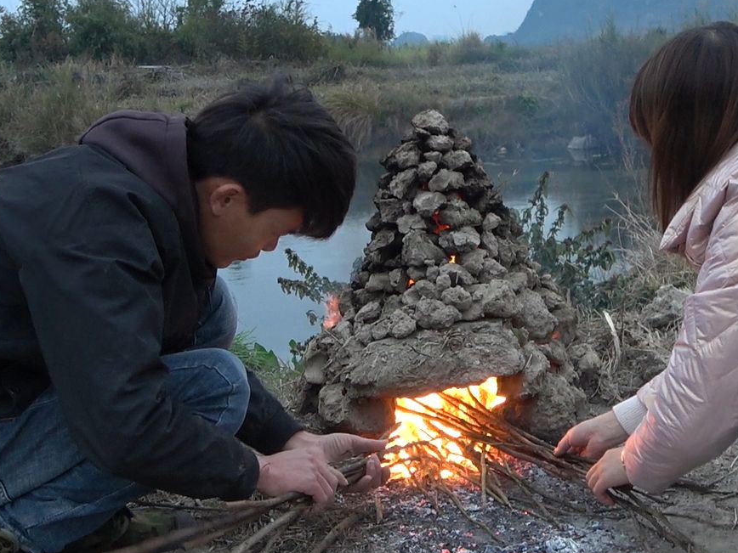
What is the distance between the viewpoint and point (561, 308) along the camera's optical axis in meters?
3.52

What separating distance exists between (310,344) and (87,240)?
4.65 feet

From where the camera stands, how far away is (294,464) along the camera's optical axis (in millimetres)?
2428

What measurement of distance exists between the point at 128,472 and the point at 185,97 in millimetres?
7224

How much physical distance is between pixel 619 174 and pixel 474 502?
263 inches

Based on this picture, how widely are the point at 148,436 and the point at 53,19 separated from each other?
997 centimetres

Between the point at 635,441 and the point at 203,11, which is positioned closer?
the point at 635,441

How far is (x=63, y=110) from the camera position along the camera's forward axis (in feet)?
27.7

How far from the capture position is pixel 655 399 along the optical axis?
2.10 m

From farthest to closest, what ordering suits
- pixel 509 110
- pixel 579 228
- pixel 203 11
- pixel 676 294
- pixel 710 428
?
pixel 203 11 → pixel 509 110 → pixel 579 228 → pixel 676 294 → pixel 710 428

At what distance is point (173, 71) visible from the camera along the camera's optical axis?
34.1 feet

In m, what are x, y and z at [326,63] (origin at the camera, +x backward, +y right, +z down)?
(-11.81, -0.51, -2.59)

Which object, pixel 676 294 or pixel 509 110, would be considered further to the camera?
pixel 509 110

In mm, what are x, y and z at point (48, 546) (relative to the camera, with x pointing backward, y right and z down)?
(-2491, -756, 639)

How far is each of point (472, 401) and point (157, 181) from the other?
1.52m

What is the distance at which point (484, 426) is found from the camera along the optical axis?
3.22m

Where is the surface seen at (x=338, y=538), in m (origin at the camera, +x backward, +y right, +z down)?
(-2.76, -0.08, 0.71)

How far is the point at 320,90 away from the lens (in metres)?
9.69

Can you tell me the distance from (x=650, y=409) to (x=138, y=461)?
43.2 inches

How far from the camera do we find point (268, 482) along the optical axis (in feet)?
7.82

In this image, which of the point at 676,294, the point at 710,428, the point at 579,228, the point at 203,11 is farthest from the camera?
the point at 203,11

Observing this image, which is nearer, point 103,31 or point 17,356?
point 17,356

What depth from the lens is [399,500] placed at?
2.99m
